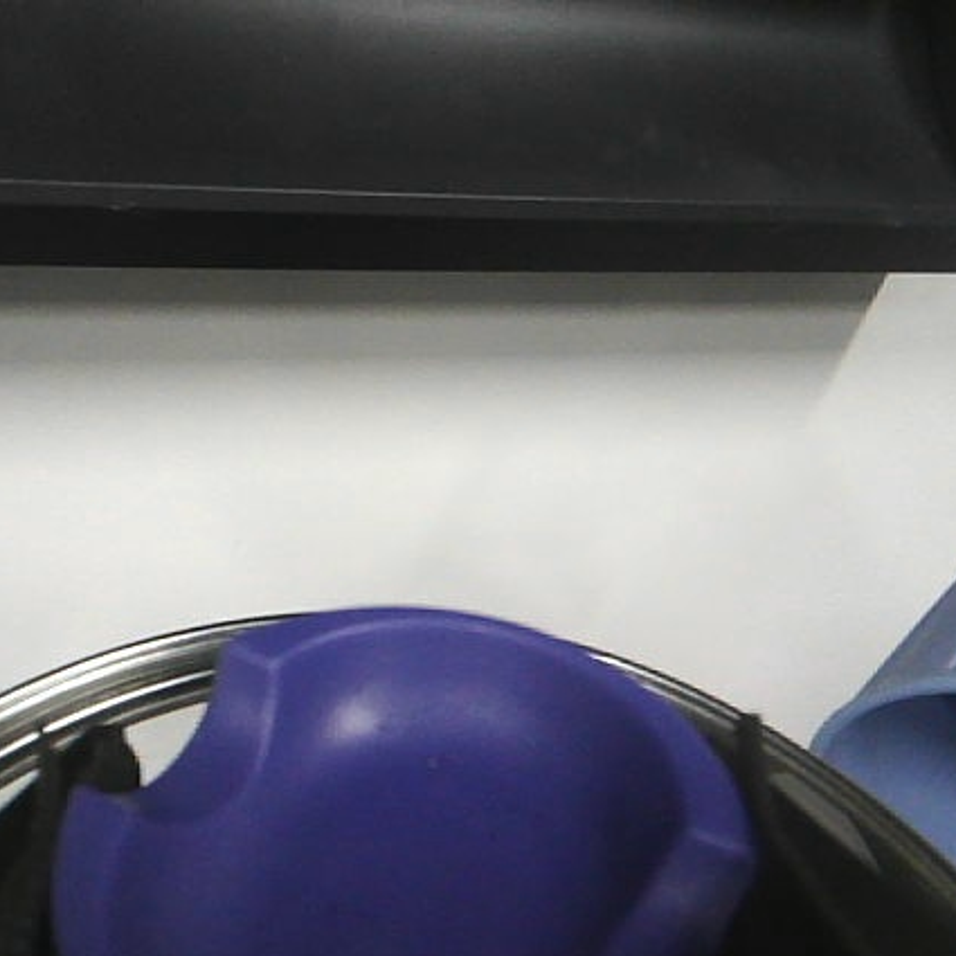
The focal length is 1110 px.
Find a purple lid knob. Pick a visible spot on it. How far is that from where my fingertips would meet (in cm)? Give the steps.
Where the fingertips would meet: pixel (406, 810), depth ≈ 11.6 cm
Purple lid knob: pixel (437, 849), depth ≈ 10.9 cm
Ahead = object depth - fingertip depth = 10.9 - 11.6 = -0.7 cm
Right of the fingertips ≈ 0.3 cm
Down from the fingertips ≈ 0.2 cm
Straight-line distance = √(ahead² + right² + down²) = √((-0.7)² + 0.3² + 0.2²) = 0.8 cm
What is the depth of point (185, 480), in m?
0.394
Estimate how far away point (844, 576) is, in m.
0.504
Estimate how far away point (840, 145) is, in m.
0.375
